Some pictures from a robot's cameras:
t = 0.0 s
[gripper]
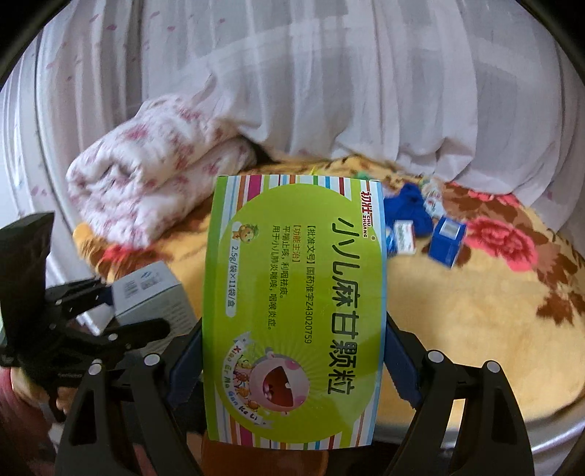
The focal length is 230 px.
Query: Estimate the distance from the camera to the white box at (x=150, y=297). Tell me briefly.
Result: 0.14 metres from the camera.
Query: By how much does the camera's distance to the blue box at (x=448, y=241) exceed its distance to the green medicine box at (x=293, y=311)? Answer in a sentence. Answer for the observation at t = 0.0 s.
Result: The blue box at (x=448, y=241) is 0.19 metres farther back.
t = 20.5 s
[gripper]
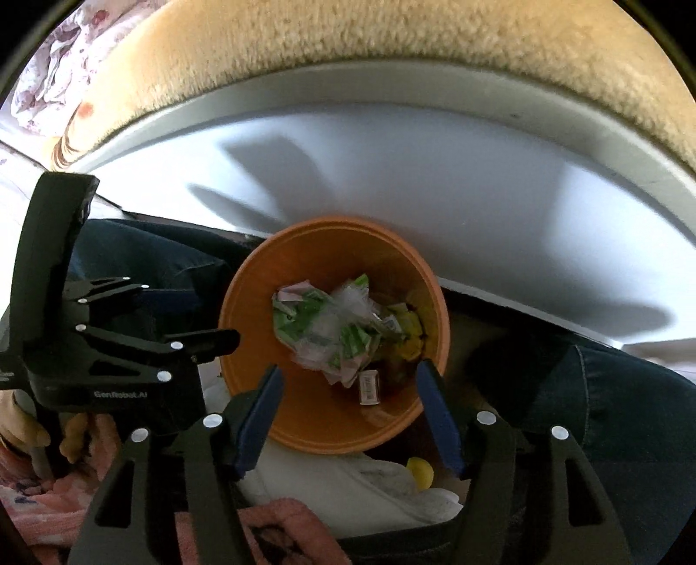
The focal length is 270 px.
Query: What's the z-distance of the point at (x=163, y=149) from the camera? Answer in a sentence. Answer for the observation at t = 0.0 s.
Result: I'd say 0.40 metres.
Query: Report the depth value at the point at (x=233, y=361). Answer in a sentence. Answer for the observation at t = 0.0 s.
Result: I'd say 0.09 metres.
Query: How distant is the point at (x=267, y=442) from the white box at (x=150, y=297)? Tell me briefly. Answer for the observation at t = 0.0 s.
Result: 0.12 metres
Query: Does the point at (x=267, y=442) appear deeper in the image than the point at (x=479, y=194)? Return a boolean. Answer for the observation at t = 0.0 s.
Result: False
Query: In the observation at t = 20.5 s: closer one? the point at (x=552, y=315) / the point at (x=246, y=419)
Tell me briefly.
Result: The point at (x=246, y=419), it seems.
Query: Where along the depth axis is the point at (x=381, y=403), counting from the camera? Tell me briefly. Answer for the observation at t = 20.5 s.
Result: 0.36 metres from the camera.
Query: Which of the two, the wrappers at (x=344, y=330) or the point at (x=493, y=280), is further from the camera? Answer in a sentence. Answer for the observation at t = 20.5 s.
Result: I'd go with the wrappers at (x=344, y=330).
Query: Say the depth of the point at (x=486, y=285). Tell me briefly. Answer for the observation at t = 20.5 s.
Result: Looks like 0.33 metres.
